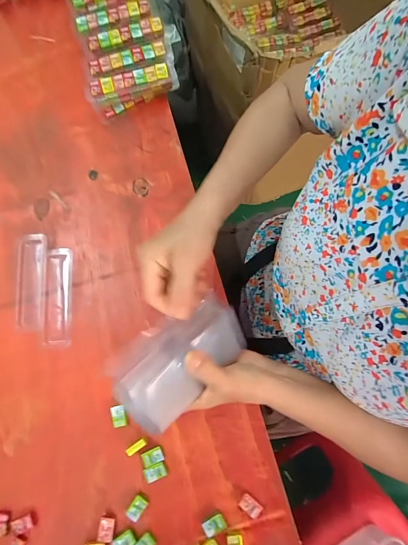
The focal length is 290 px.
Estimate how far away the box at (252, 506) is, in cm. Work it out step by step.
Endpoints: (241, 497), (260, 515)
Real span ≈ 3.2 cm
Span in the image = √((260 - 241)² + (515 - 497)²) = 26 px
Distance = focal length × real span / span in the image = 290 × 3.2 / 26 = 35.7 cm
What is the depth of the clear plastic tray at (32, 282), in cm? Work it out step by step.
Endpoints: (33, 233), (29, 330)
Real span ≈ 13.9 cm
Span in the image = √((33 - 29)² + (330 - 233)²) = 97 px
Distance = focal length × real span / span in the image = 290 × 13.9 / 97 = 41.6 cm
